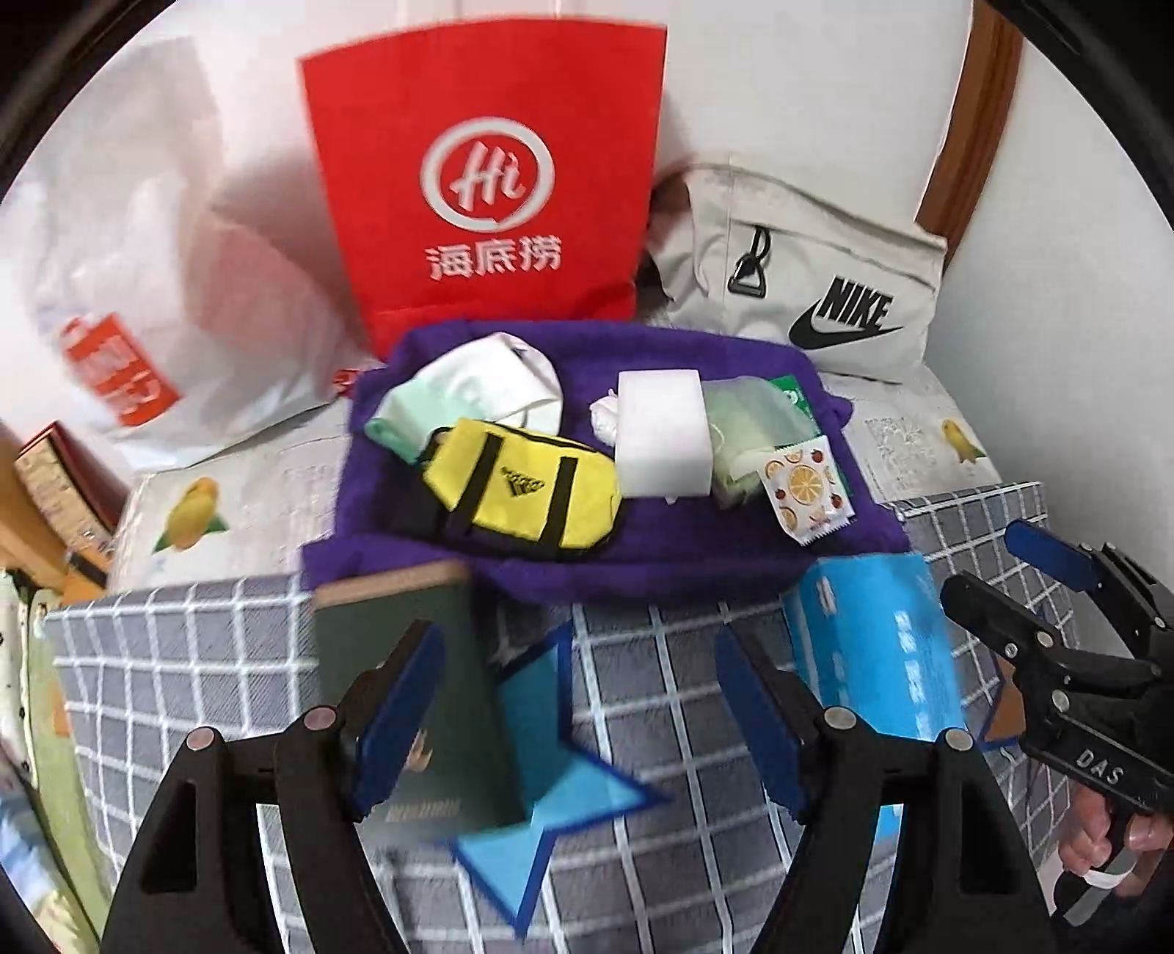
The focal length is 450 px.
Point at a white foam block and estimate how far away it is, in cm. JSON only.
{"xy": [661, 434], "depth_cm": 23.6}
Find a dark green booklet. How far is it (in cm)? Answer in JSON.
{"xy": [460, 697], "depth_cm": 16.6}
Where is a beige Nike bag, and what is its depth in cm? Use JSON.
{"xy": [808, 294], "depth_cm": 31.6}
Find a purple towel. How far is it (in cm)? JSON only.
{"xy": [661, 566], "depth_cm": 22.8}
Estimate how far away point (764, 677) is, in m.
0.085
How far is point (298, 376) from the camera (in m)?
0.282
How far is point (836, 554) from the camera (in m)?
0.263
